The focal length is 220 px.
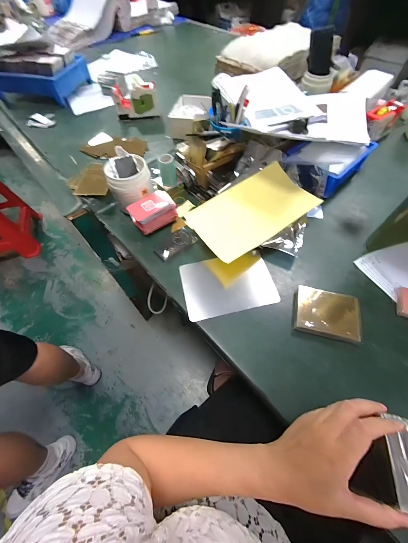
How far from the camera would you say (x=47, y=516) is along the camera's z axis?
169 mm

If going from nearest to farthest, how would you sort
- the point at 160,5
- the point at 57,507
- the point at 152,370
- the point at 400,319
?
the point at 57,507 → the point at 400,319 → the point at 152,370 → the point at 160,5

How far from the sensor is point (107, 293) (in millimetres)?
1292

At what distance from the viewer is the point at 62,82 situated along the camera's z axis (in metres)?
0.758

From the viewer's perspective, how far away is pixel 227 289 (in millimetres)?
454

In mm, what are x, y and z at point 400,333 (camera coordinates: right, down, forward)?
(347, 110, 394)

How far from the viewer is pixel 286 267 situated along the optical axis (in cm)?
46.7

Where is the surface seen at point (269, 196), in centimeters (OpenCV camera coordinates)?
(14.8, -16.9, 50.5)

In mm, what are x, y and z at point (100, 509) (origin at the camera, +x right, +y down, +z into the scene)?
(-84, 192, 180)

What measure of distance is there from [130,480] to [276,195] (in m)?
0.532

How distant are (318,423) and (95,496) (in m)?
0.238

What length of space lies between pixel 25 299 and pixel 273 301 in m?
1.452

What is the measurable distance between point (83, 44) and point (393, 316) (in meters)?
1.679

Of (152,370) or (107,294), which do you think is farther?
(107,294)

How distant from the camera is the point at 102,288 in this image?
131.3 cm

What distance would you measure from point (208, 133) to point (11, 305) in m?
1.428

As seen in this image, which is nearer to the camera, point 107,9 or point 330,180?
point 330,180

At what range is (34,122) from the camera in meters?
0.735

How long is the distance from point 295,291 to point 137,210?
370 mm

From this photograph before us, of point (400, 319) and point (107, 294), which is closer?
point (400, 319)

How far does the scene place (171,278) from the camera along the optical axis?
0.461m

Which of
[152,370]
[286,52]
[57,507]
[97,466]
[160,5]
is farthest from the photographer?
[160,5]

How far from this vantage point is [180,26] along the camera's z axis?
122.8 centimetres
